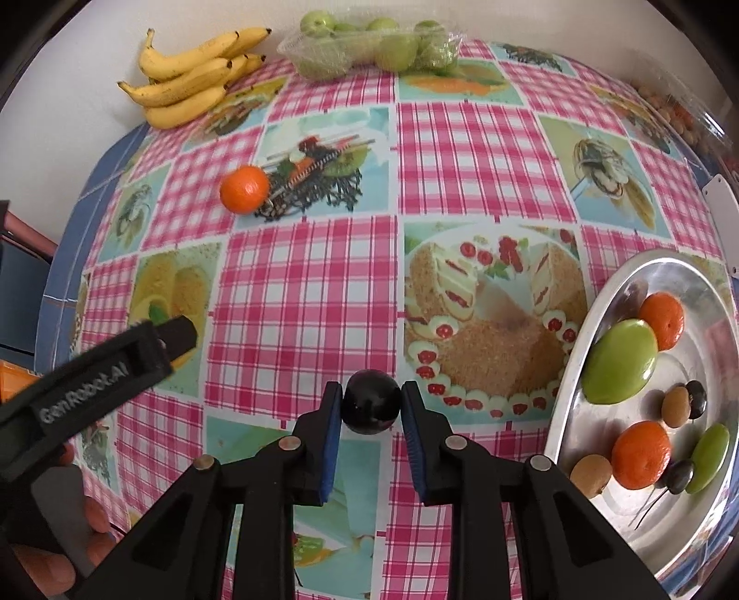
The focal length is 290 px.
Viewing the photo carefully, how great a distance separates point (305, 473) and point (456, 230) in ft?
0.48

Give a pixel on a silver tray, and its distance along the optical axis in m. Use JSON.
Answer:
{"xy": [582, 333], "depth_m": 0.100}

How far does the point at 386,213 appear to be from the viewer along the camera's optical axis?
6.53 inches

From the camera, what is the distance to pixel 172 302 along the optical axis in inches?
7.22

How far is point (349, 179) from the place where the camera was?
7.04 inches

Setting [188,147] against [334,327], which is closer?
[334,327]

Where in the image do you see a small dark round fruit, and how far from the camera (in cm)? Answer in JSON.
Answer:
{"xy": [371, 407], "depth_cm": 10.3}

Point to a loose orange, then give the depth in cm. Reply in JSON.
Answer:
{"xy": [244, 188], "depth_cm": 16.2}

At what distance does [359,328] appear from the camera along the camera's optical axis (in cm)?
15.3

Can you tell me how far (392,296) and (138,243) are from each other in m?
0.26

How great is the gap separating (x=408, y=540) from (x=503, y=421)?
0.08 metres

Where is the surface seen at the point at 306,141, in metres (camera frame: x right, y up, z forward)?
(-0.051, 0.144, 0.196)

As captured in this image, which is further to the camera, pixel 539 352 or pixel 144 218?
pixel 144 218

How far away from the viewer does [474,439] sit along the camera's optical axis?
12.8 cm

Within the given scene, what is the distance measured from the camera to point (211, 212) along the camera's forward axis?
0.646 ft

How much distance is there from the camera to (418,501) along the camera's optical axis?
0.12 meters

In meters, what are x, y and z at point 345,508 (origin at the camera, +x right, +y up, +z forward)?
(-0.012, -0.105, 0.129)

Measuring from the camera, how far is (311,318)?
0.523 feet

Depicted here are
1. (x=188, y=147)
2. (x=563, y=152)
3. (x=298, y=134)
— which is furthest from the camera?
(x=188, y=147)

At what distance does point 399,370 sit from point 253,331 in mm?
91
